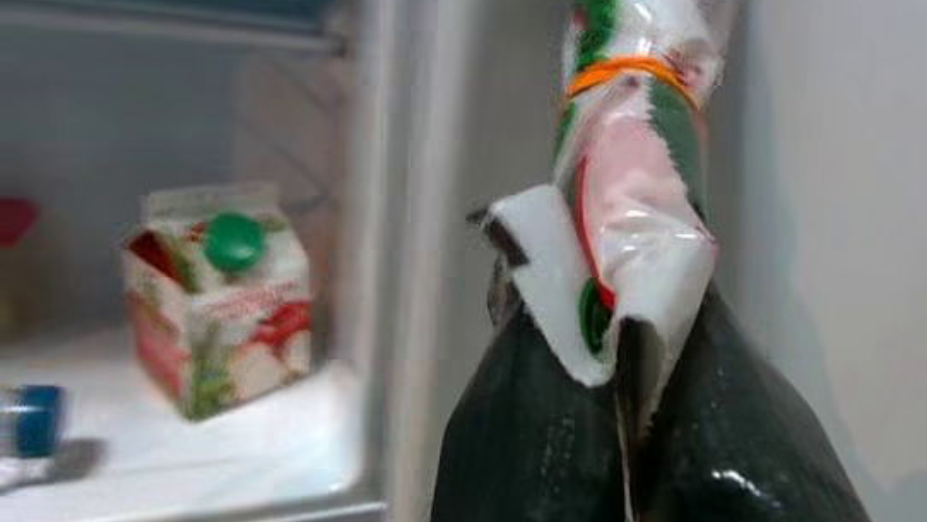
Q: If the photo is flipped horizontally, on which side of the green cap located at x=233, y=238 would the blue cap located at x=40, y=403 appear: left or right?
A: Right
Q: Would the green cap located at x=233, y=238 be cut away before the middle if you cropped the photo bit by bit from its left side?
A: Yes
